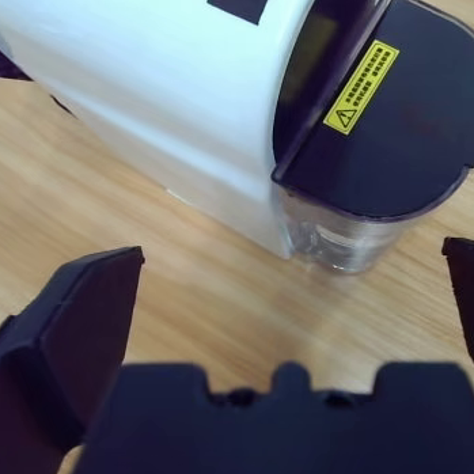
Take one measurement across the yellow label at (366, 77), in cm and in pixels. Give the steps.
Actual size ≈ 4.5 cm
Edges: (335, 128), (387, 45)
Size in pixels = √((387 − 335)² + (128 − 45)²) = 98 px
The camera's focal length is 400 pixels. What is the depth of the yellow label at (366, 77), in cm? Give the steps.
Depth = focal length × actual size ÷ size in pixels = 400 × 4.5 ÷ 98 = 18.4 cm
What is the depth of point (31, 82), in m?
0.387
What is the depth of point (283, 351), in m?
0.324
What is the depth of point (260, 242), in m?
0.329
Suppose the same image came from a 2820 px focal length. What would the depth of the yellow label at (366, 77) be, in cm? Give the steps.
Depth = focal length × actual size ÷ size in pixels = 2820 × 4.5 ÷ 98 = 129.5 cm
